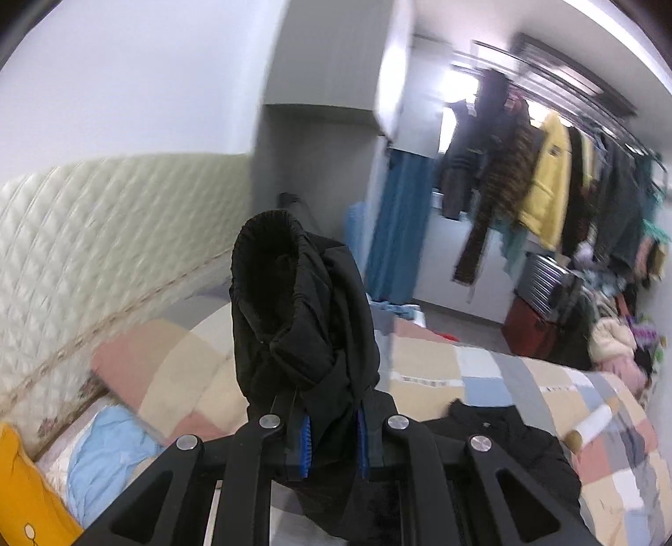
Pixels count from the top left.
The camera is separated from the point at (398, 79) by 1.166m.
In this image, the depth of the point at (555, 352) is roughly 1.551m.
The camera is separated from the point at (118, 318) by 0.488m.
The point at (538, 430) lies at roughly 0.456m from the camera.
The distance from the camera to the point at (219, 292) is 0.800m.
